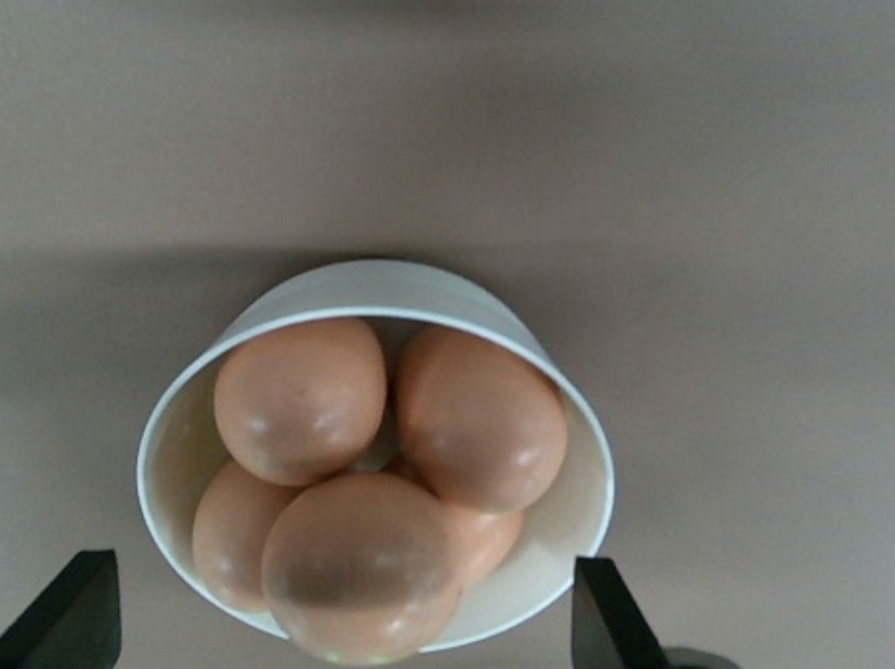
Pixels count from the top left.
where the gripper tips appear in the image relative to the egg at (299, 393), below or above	below
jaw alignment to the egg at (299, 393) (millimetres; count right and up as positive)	-12, 36
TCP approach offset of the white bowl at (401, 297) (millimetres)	16
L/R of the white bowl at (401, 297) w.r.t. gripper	right
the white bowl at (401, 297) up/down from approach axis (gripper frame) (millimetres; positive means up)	57
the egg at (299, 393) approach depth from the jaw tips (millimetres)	13
